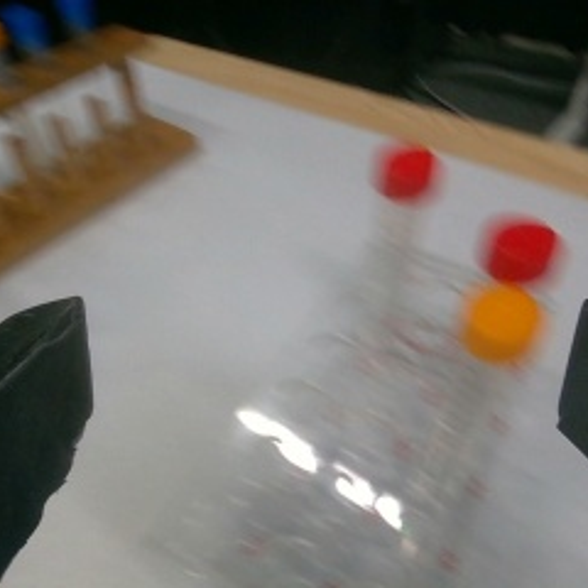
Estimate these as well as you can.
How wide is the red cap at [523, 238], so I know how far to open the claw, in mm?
18 millimetres, roughly.
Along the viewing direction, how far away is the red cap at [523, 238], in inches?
The camera is 6.0 inches from the red cap at [523, 238].
